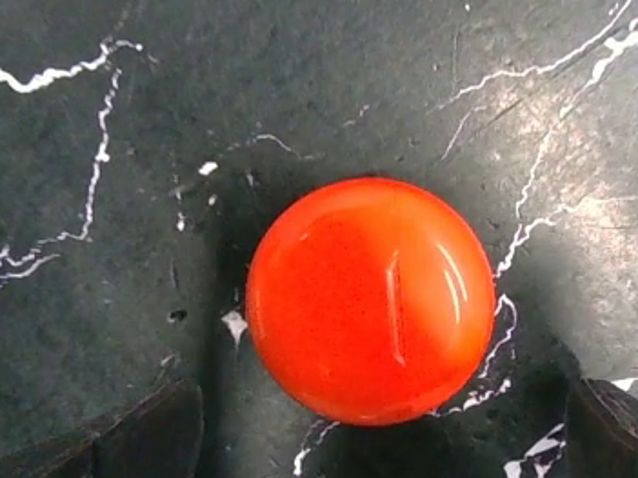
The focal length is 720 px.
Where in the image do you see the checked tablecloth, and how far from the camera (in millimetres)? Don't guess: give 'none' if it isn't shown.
none
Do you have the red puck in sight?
Yes
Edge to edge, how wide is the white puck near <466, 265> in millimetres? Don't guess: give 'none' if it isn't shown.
none
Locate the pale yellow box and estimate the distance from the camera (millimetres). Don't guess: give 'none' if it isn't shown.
none
